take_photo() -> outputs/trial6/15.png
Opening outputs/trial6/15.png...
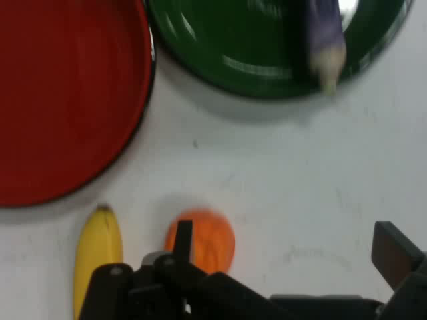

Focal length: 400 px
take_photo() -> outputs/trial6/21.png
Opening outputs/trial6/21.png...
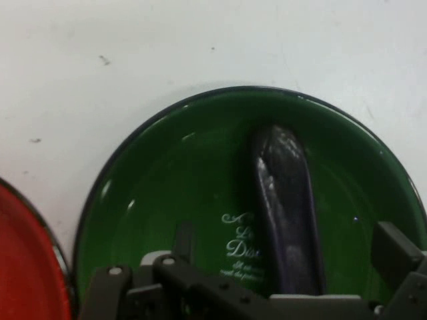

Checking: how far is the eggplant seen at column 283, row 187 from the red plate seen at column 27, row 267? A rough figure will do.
Estimated: 18 cm.
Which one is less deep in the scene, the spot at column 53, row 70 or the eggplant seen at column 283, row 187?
The nearer one is the eggplant seen at column 283, row 187.
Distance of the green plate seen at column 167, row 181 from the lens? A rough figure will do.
About 29 cm from the camera.
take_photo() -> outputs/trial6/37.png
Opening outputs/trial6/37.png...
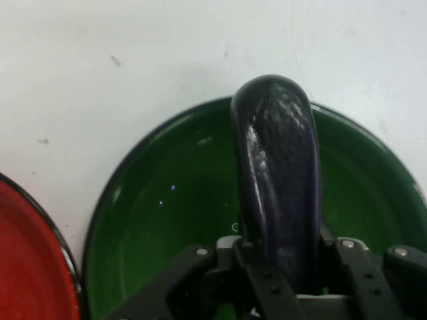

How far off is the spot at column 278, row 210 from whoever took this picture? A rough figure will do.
About 15 cm from the camera.
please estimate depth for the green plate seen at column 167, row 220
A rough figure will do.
28 cm.
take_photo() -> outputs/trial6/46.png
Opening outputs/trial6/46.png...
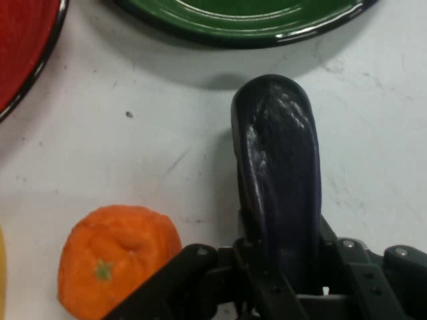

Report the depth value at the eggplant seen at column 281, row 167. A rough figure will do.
Looks like 16 cm.
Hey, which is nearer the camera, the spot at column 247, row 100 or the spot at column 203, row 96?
It's the spot at column 247, row 100.
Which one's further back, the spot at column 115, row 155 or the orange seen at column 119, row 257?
My answer is the spot at column 115, row 155.
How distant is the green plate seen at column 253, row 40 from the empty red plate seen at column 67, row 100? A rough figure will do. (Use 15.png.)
Around 17 cm.
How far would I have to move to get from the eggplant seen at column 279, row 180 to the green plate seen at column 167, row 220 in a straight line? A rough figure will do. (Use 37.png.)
Estimated: 14 cm.
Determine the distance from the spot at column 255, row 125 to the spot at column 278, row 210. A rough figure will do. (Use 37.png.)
That's roughly 3 cm.
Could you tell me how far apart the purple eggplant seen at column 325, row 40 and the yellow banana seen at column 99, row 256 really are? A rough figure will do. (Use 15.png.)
Best guess: 25 cm.
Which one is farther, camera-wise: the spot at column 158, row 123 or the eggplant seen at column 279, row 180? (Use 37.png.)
That's the spot at column 158, row 123.
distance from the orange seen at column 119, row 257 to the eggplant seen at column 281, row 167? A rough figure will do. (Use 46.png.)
Roughly 8 cm.
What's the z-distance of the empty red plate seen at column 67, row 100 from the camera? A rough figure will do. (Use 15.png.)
I'd say 36 cm.
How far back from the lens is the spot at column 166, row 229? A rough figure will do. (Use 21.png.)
It's 28 cm away.
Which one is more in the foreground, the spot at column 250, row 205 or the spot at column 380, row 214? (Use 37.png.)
The spot at column 250, row 205 is closest.
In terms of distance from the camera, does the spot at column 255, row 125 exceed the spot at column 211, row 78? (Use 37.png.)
No
